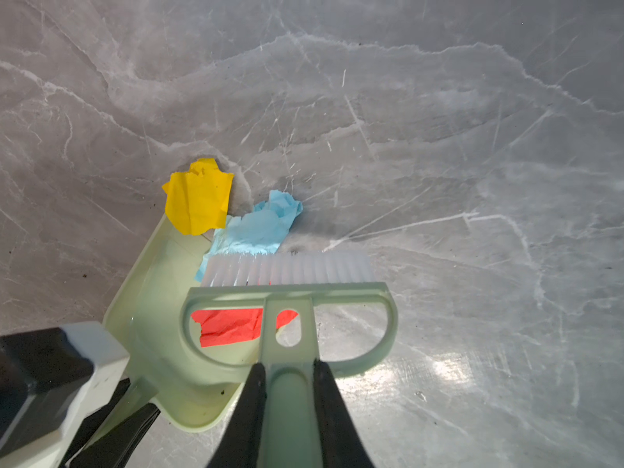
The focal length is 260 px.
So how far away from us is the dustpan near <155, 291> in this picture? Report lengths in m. about 0.220 meters
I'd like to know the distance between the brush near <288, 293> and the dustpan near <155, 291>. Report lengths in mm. about 168 millimeters
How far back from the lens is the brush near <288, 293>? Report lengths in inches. about 4.4 inches
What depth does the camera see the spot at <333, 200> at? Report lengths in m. about 0.198 meters
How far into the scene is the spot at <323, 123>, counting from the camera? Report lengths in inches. about 7.8 inches
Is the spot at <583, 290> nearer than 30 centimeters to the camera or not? yes
